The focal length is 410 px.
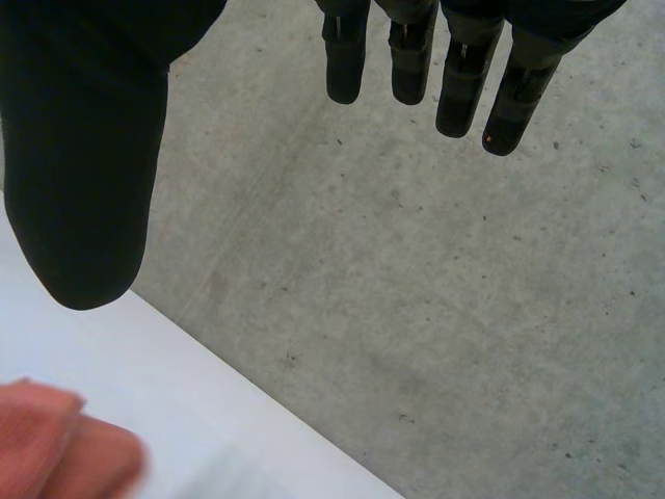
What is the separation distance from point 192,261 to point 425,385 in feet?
1.480

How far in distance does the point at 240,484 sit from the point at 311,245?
36.1cm

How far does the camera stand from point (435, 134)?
65.6 cm

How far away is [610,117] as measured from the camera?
0.608m

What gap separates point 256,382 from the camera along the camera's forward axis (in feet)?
2.320

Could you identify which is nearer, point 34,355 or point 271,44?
point 34,355

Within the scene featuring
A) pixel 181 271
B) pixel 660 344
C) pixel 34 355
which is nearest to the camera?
pixel 34 355

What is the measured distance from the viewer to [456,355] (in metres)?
0.650

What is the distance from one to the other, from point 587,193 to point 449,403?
15.28 inches

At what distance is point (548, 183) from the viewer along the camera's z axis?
0.625 m

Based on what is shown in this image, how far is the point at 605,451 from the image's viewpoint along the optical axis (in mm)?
609

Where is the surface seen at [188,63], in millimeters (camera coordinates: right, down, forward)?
(-253, -329, 735)

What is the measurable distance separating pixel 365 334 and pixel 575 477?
0.382m

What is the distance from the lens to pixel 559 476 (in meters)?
0.621

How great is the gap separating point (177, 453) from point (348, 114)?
54.9 cm

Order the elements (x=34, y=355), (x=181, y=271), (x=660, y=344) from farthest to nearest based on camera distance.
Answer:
(x=181, y=271), (x=660, y=344), (x=34, y=355)

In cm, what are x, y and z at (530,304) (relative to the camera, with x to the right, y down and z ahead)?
(31.1, 9.0, 63.0)

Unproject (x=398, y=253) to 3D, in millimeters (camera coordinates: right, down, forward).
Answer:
(113, 11, 666)

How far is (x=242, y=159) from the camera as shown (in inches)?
28.18

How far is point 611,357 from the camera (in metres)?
0.608

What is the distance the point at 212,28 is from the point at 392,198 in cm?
44.3

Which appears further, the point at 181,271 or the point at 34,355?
the point at 181,271

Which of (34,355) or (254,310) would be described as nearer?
(34,355)
